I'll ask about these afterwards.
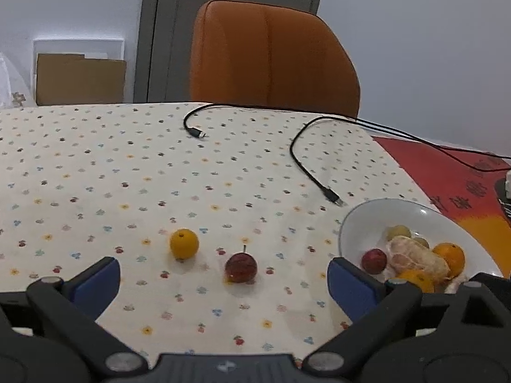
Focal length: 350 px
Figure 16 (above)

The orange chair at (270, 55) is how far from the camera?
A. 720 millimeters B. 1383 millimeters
A
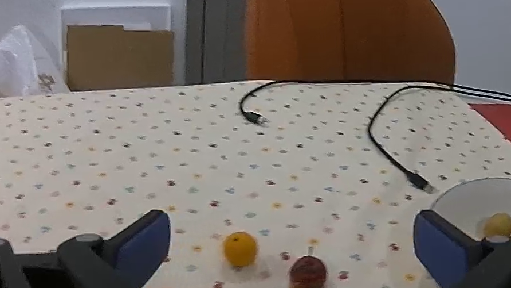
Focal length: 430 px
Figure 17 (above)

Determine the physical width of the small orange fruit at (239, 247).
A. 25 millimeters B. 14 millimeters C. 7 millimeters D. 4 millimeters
A
